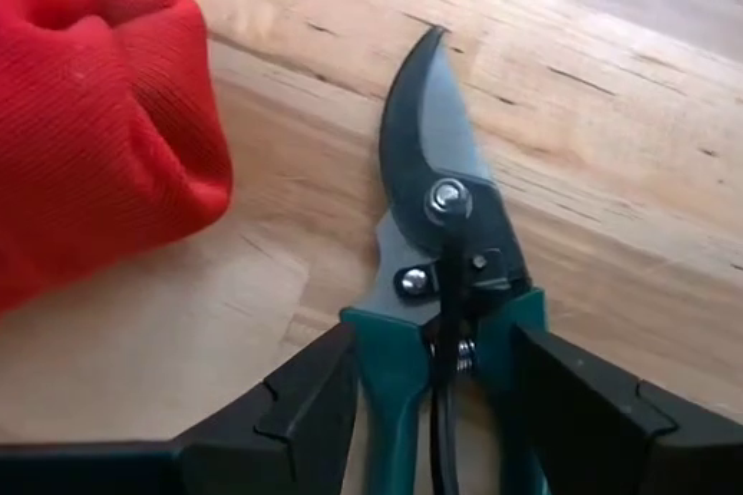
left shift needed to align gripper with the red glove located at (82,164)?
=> yes
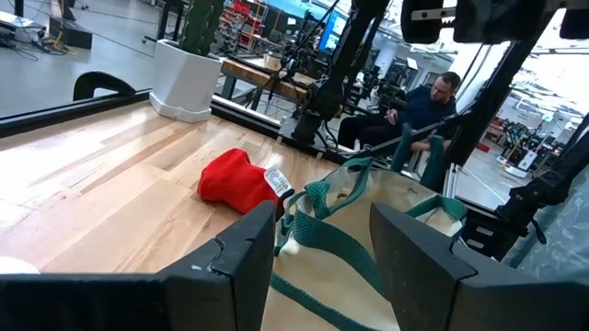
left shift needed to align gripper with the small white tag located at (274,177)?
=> yes
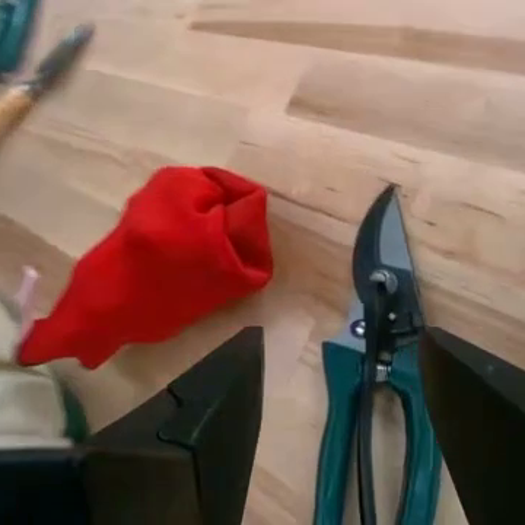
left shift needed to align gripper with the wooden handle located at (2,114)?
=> yes
